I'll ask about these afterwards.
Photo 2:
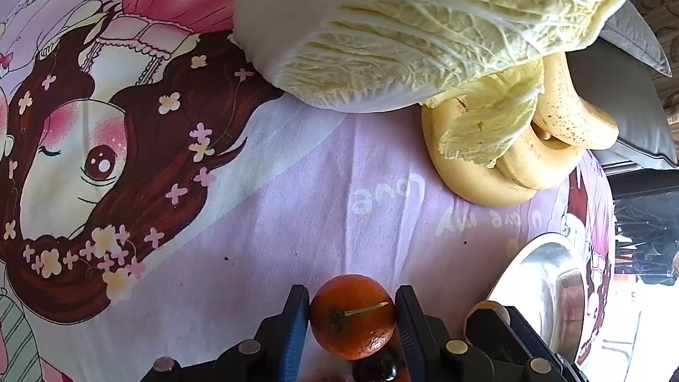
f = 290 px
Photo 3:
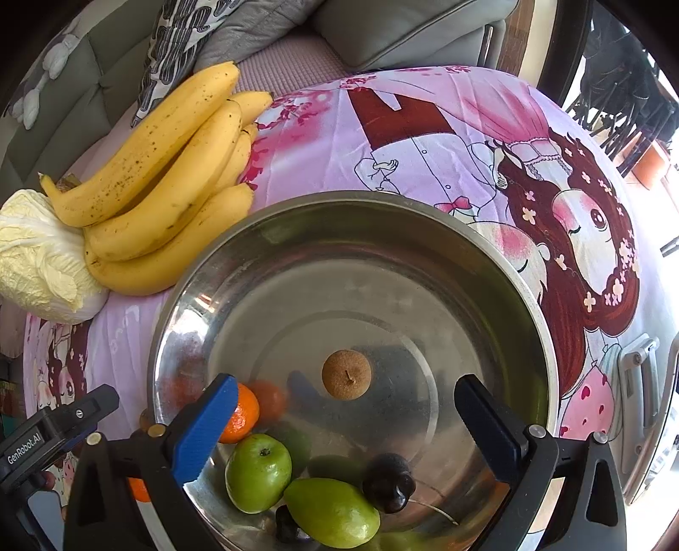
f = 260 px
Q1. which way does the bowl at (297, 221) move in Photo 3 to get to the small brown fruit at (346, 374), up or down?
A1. down

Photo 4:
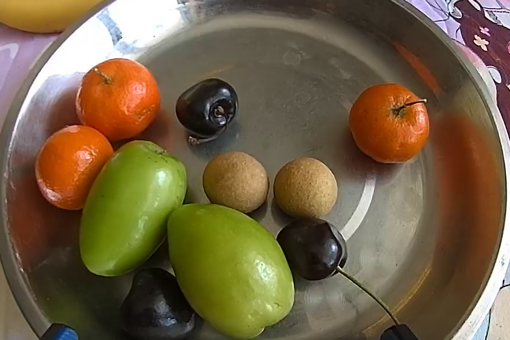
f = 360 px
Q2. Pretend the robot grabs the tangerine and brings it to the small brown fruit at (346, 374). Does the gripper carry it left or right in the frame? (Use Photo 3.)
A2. right

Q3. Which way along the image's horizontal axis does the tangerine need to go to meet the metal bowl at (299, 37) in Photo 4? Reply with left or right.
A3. right

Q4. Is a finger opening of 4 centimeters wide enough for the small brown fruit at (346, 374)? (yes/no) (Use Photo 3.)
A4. Yes.

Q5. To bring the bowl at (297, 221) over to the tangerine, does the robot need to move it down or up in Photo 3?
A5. down

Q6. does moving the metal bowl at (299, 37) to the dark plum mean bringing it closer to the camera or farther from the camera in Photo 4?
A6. closer

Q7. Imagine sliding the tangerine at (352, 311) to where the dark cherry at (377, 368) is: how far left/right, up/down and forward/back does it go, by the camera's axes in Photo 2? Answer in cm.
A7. right by 1.5, down by 4.7, forward by 3.7

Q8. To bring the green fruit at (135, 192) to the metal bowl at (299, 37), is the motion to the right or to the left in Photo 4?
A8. right

